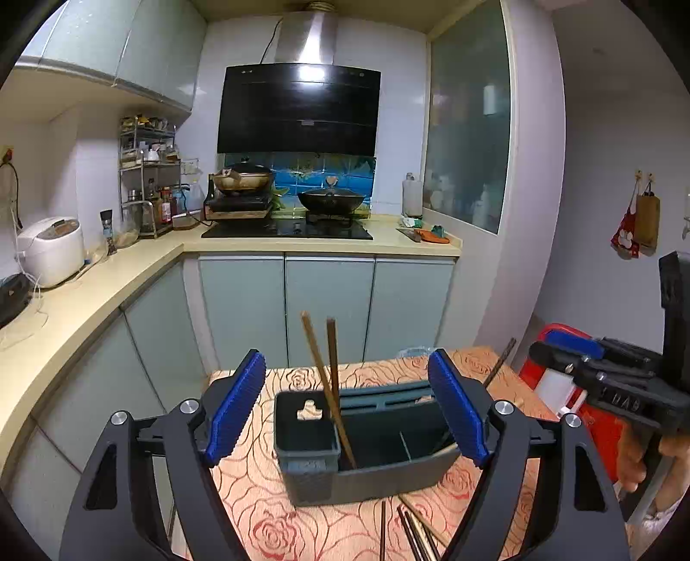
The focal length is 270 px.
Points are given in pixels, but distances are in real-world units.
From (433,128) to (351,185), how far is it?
608 mm

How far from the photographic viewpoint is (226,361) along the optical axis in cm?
120.0

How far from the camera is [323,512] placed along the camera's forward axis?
0.832 feet

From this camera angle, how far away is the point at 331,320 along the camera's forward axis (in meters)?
0.21

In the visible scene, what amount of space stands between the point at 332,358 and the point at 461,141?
125.0cm

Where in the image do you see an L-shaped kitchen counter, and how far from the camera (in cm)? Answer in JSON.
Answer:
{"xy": [130, 276], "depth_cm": 60.0}

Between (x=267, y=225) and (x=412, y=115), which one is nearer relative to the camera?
(x=267, y=225)

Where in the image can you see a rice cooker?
[52, 250]

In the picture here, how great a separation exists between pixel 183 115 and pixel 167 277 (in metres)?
1.02

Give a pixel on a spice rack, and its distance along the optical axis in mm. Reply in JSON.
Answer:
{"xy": [147, 173], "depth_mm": 934}

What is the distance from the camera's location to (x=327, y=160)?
1.40 meters

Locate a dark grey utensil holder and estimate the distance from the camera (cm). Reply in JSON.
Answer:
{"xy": [367, 445], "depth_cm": 26.5}

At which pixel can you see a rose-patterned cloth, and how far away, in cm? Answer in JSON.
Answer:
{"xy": [268, 509], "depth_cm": 24.6}

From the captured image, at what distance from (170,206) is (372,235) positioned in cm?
104.7

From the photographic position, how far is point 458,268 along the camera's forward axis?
1.13 meters

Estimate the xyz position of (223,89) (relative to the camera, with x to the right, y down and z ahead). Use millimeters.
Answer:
(-646, -1052, 1019)

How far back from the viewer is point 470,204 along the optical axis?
1040mm

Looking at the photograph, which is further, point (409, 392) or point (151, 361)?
point (151, 361)

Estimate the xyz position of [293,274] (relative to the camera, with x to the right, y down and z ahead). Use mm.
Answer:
(-204, -49, 1061)

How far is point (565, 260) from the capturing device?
5.405 feet

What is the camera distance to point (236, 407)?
8.3 centimetres

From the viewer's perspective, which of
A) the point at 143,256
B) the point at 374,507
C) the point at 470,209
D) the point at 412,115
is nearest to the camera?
the point at 374,507
